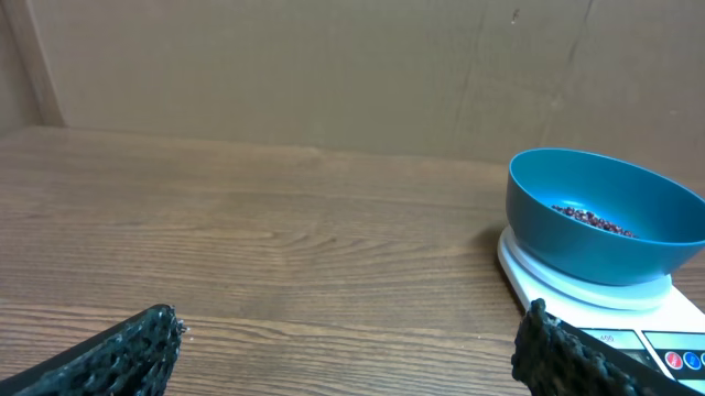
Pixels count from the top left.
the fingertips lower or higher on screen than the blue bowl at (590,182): lower
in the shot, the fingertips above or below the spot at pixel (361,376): above
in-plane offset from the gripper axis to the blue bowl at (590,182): 26.2 cm right, 8.3 cm down
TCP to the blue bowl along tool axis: 29.1 cm
